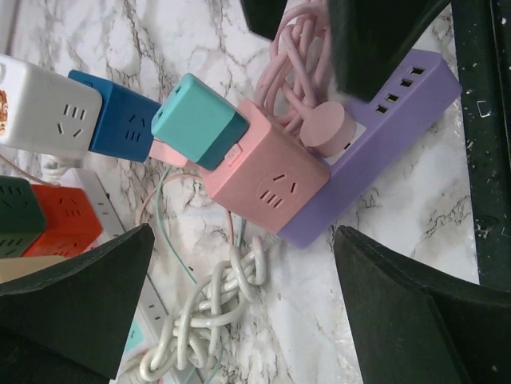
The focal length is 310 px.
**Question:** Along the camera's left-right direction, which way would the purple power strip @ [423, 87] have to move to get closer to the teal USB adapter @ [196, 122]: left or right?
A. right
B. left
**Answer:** B

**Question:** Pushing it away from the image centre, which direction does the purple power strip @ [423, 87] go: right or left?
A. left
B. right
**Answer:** B

